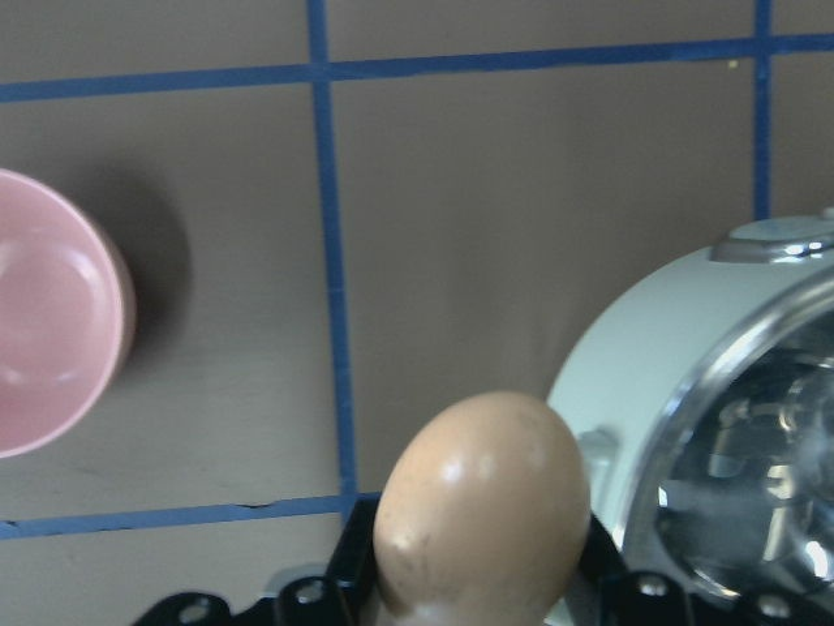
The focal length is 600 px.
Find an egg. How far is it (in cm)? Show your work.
Position in the image: (485, 514)
Edge pixels: (379, 508), (588, 508)
Apparent size = 588 - 379 = 209 px
Real size ≈ 4.6 cm
Distance from the camera = focal length × real size / apparent size = 600 × 4.6 / 209 = 13.2 cm
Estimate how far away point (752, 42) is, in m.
0.324
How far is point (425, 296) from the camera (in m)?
0.332
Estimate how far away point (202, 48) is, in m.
0.314
